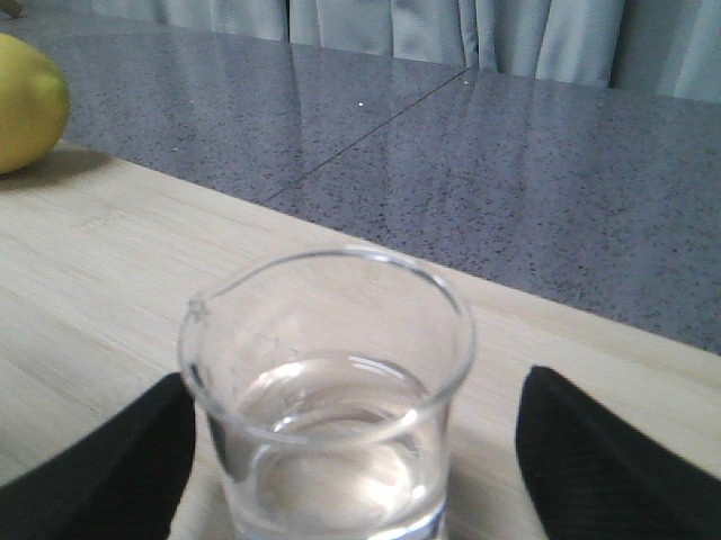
### Where is the lemon vertically relative to where my hand is pointing, in the wrist camera image, in centimeters?
Up: 4.9 cm

### I need to line up with the lemon. How far sideways, in centimeters?
Left: 14.6 cm

### Measured only along the gripper's pointing direction, how far away from the fingertips is the lemon, in centimeters?
15.7 cm

